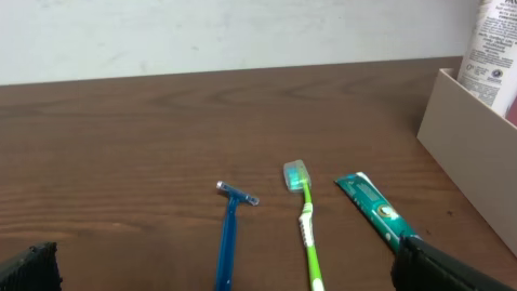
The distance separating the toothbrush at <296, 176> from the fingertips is 0.276 metres.
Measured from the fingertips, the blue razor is 0.257 metres away.
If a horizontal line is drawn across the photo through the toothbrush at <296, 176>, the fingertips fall below it.
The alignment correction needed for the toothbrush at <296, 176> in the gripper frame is 0.080 metres to the right and 0.125 metres down.
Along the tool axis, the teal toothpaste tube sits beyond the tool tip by 0.162 metres.
